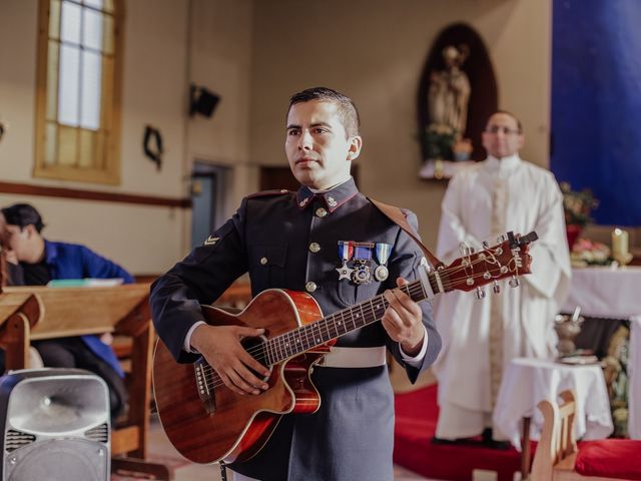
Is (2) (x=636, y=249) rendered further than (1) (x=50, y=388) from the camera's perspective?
Yes

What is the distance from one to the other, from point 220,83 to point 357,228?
8.87 metres

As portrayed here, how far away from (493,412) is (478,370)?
0.80ft

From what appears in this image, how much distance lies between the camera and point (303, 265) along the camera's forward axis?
82.9 inches

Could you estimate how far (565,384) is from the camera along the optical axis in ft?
14.7

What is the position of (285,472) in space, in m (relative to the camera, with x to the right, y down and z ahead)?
(-0.08, 0.52, 2.02)

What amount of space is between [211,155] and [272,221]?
8553 millimetres

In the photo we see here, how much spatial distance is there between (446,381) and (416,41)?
5.84 meters

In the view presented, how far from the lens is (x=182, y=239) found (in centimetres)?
1031

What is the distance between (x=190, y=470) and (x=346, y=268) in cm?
314

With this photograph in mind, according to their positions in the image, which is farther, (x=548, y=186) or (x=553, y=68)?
(x=553, y=68)

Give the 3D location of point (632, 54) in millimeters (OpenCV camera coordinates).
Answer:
(3024, -1801, 8789)

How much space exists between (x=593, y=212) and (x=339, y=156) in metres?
7.21

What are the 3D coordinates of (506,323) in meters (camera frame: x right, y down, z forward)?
(1.04, 0.46, 5.06)

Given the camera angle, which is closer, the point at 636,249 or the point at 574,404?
the point at 574,404

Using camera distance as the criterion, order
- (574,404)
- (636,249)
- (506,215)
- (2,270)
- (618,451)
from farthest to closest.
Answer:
(636,249) > (506,215) > (2,270) > (574,404) > (618,451)

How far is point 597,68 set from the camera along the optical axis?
9.01 m

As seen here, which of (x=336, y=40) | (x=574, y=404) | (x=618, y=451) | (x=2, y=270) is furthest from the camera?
(x=336, y=40)

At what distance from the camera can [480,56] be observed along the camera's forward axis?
383 inches

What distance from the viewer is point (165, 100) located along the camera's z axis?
9.97m

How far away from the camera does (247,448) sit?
2.06 meters

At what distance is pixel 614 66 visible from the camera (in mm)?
8898

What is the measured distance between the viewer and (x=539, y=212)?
521cm
